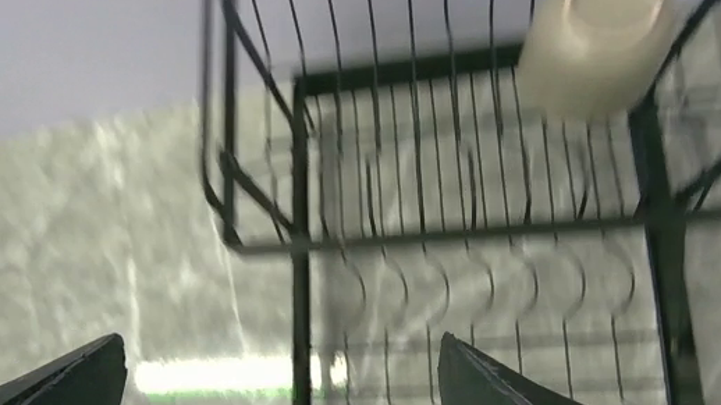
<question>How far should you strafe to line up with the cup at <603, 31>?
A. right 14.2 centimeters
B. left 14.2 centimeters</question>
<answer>A</answer>
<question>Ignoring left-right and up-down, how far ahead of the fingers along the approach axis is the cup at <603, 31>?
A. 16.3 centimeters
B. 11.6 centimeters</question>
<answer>A</answer>
